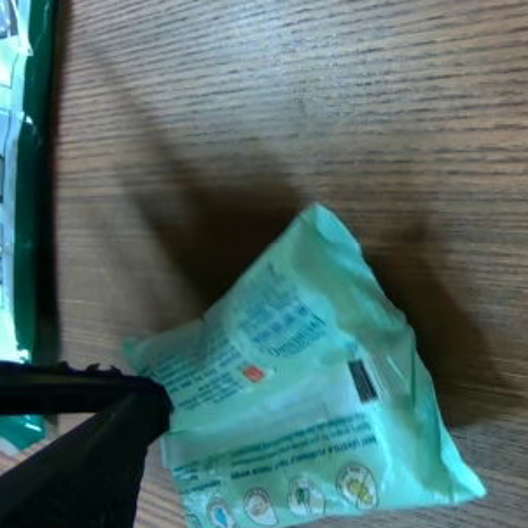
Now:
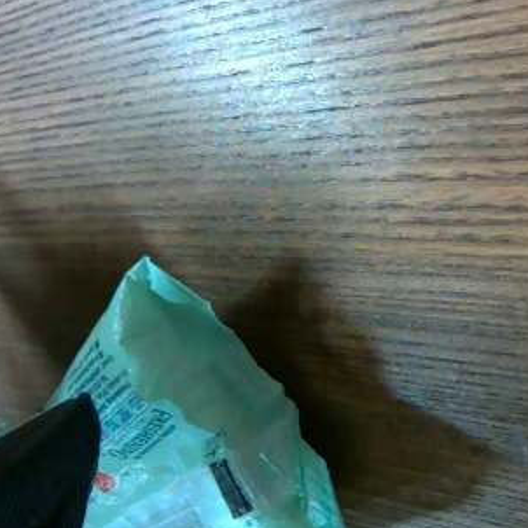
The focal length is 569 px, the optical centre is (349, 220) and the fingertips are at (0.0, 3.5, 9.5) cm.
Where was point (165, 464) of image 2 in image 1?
[307, 362]
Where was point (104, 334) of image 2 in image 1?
[276, 259]
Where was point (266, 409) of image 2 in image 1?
[393, 328]
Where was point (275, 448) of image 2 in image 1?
[397, 356]
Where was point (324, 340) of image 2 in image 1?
[428, 256]
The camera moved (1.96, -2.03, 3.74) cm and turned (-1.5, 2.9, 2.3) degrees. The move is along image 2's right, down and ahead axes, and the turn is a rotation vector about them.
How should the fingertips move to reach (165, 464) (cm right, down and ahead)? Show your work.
Match in image 1: (307, 362)
Lens distortion: small
Without the rotation = (307, 362) rotated by (1.5, -2.9, -2.3) degrees = (284, 349)
Shift in x = 284 - 165 = 119 px
Pixels from centre = 284 - 349 = -65 px
Depth = (focal length · move right - pixels from centre · move ahead) / shift = (569 · 1.96 - (-65) · 3.74) / 119 = (1115.24 - (-243.1)) / 119 = 1358.34 / 119 = 11.4 cm
Right of the camera = (x - centre x) · depth / focal length = (165 - 349) · 11.4 / 569 = -3.7 cm
Down from the camera = (y - centre y) · depth / focal length = (464 - 220) · 11.4 / 569 = 4.9 cm
From the fingertips = (right, down, depth) - fingertips = (-3.7, 4.9, 11.4) - (0.0, 3.5, 9.5) = (-3.7, 1.4, 1.9) cm
Between the fingers? no
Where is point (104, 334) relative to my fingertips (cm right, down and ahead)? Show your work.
Match in image 1: (276, 259)
Lens distortion: small
Without the rotation = (276, 259) rotated by (1.5, -2.9, -2.3) degrees = (248, 248)
Shift in x = 248 - 104 = 144 px
Pixels from centre = 248 - 349 = -101 px
Depth = (focal length · move right - pixels from centre · move ahead) / shift = (569 · 1.96 - (-101) · 3.74) / 144 = (1115.24 - (-377.74)) / 144 = 1492.98 / 144 = 10.4 cm
Right of the camera = (x - centre x) · depth / focal length = (104 - 349) · 10.4 / 569 = -4.5 cm
Down from the camera = (y - centre y) · depth / focal length = (334 - 220) · 10.4 / 569 = 2.1 cm
From the fingertips = (right, down, depth) - fingertips = (-4.5, 2.1, 10.4) - (0.0, 3.5, 9.5) = (-4.5, -1.4, 0.9) cm
Between the fingers? maybe
